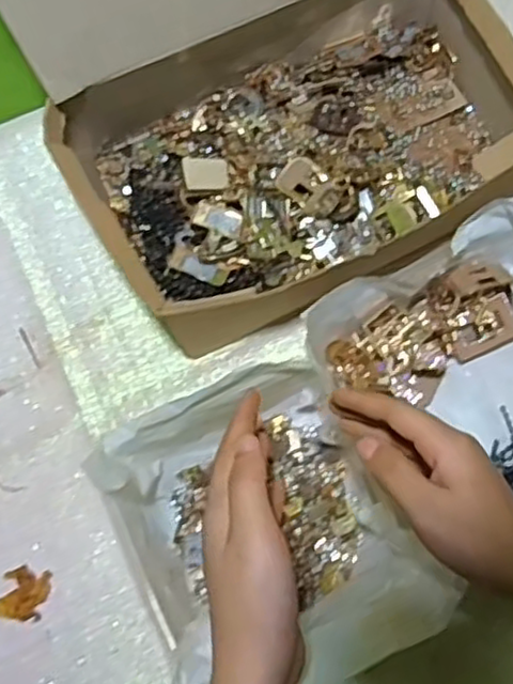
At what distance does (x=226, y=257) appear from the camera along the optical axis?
1.770ft

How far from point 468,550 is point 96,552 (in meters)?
0.297

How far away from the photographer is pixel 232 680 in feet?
1.119

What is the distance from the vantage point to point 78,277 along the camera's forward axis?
61.0cm

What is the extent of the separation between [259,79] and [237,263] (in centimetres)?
18.2

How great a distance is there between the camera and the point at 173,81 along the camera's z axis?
595 millimetres

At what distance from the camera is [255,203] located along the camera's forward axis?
1.794 feet

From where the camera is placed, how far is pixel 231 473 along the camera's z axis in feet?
1.216

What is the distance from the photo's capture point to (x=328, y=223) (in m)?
0.550

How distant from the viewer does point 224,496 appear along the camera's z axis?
367 mm

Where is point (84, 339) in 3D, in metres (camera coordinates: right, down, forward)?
(-0.129, -0.006, 0.596)

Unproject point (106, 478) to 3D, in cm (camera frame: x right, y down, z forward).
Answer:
(-8.6, 7.9, 46.9)

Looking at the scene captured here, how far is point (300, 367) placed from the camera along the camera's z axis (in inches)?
19.21

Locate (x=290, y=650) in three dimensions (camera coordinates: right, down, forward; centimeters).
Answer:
(1.8, 13.7, 34.6)

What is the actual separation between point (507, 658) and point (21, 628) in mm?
327
